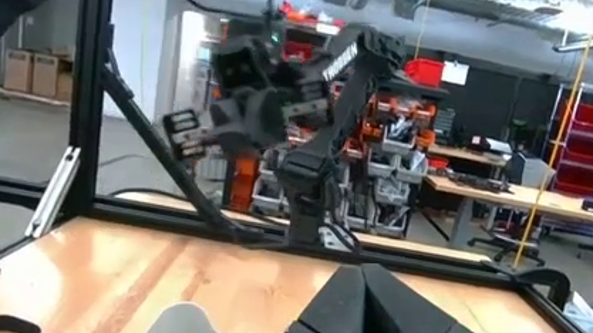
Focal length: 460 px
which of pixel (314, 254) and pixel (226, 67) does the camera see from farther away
pixel (314, 254)
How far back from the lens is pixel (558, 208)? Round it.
2.2 metres
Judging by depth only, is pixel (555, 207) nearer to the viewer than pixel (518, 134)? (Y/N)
Y
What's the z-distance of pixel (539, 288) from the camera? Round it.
0.7 metres
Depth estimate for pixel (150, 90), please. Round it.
5.0 metres
